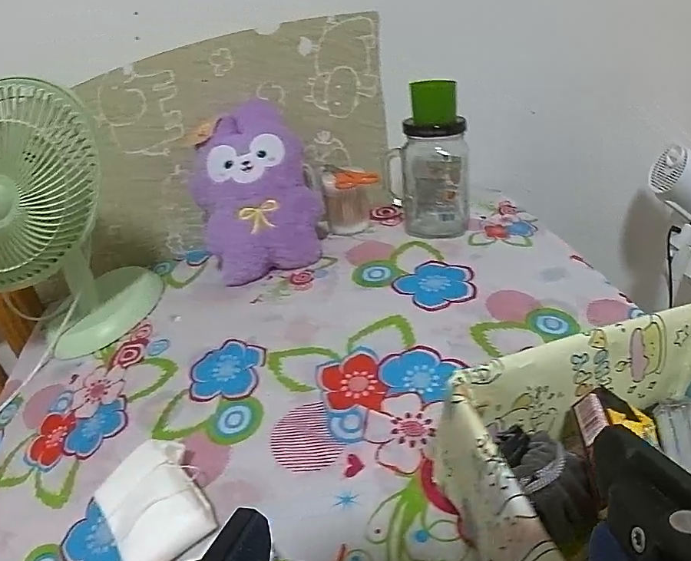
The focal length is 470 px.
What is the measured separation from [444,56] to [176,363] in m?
0.51

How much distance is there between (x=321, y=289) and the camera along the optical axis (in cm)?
49.8

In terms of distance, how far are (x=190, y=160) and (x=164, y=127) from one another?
60 millimetres

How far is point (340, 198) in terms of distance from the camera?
0.58 m

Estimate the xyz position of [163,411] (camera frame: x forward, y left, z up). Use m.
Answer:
(0.376, 0.161, -0.104)

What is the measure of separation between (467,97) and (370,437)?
51.0cm

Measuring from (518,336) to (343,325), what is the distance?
15.8 centimetres

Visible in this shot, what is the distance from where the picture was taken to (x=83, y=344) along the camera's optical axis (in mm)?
484

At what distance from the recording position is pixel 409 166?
53.3cm

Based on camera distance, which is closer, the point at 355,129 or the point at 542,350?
the point at 542,350

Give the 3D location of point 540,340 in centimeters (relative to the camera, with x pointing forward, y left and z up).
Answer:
(37.4, -16.5, -4.7)

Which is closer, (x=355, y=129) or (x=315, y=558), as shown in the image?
(x=315, y=558)

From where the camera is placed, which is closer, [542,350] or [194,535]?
[542,350]

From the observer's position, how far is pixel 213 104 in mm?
575

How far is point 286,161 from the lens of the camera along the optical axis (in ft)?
1.77

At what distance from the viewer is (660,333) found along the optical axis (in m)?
0.23

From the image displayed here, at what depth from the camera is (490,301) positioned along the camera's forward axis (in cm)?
43.4

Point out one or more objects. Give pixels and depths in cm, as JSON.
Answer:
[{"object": "purple plush toy", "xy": [257, 198], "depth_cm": 52.0}, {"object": "folded white cloth", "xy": [153, 513], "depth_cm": 25.8}, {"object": "flowered tablecloth", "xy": [345, 282], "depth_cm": 50.1}, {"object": "green lid", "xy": [434, 103], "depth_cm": 49.1}, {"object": "small toothpick jar", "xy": [345, 206], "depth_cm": 58.7}, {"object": "pale yellow cartoon-print box", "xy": [499, 490], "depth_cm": 16.1}]
